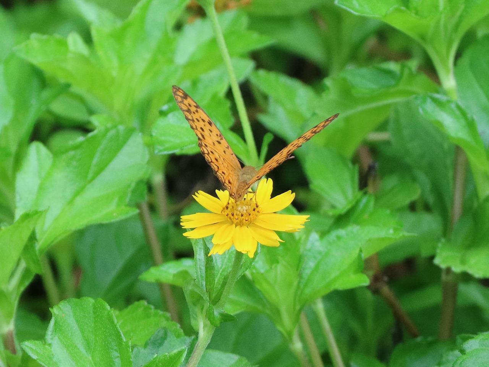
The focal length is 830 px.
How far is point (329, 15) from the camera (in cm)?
27.2
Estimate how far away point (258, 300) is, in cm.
17.1
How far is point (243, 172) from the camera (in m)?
0.167
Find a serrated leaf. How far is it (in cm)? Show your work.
Pixel: (86, 183)
Edges: (38, 227), (141, 141)
Size in the image = sqrt((141 - 38)^2 + (227 - 141)^2) = 134 px
True size ≈ 3.0 cm
Distance = focal length * true size / size in the image = 830 * 3.0 / 134 = 18.6 cm
